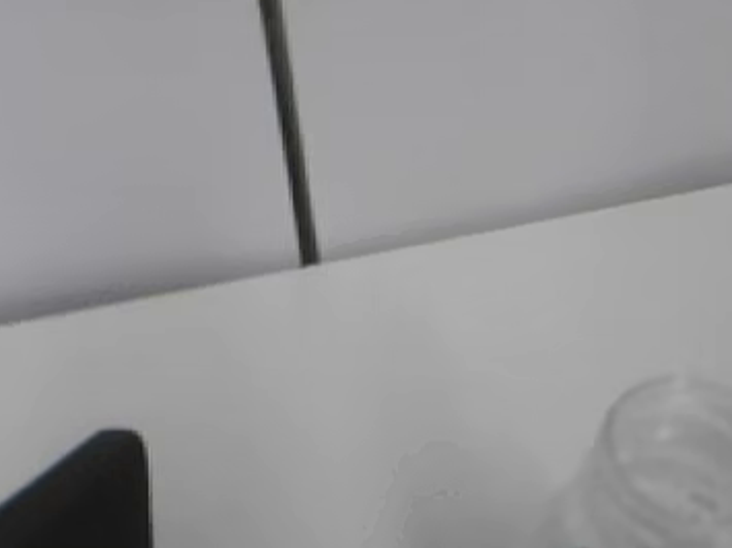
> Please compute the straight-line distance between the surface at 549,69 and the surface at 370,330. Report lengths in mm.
127 mm
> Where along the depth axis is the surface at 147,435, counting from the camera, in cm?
38.7 cm
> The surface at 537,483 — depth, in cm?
35.9 cm
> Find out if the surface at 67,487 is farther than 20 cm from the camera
No
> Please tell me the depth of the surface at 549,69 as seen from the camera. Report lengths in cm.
39.1 cm
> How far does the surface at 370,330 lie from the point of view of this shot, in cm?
41.5 cm
